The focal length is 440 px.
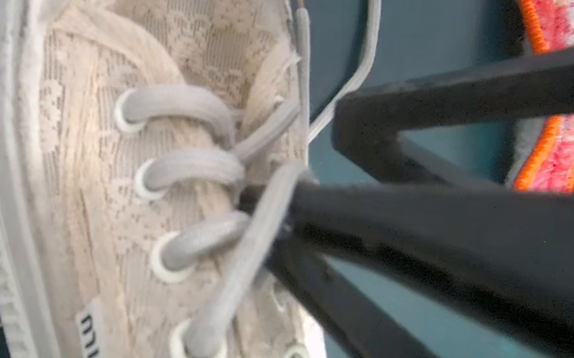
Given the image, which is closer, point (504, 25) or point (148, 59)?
point (148, 59)

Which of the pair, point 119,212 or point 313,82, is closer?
point 119,212

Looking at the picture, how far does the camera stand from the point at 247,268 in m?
0.08

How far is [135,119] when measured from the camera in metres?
0.09

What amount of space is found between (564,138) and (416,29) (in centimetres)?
11.2

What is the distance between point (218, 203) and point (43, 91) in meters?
0.05

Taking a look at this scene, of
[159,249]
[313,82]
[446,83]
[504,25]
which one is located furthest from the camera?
[504,25]

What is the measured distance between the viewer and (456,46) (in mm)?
275

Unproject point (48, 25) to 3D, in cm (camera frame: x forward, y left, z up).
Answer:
(9.7, 5.6, 3.5)

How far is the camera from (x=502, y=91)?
0.375ft

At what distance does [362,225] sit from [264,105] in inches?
1.86

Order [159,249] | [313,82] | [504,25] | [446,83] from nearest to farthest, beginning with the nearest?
1. [159,249]
2. [446,83]
3. [313,82]
4. [504,25]

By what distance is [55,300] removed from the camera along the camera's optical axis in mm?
86

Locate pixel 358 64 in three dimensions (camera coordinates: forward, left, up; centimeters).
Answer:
(22.5, -2.8, 4.7)

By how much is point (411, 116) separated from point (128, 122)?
0.07 m

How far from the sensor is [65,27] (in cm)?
9.8

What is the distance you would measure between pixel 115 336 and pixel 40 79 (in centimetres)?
5.9

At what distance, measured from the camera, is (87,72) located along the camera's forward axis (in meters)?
0.10

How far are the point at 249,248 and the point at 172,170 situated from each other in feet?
0.07

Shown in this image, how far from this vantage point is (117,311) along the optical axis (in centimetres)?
7.8

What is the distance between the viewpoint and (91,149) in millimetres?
91

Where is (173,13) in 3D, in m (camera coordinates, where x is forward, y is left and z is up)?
(0.115, 0.030, 0.040)

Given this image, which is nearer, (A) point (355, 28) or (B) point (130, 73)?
(B) point (130, 73)
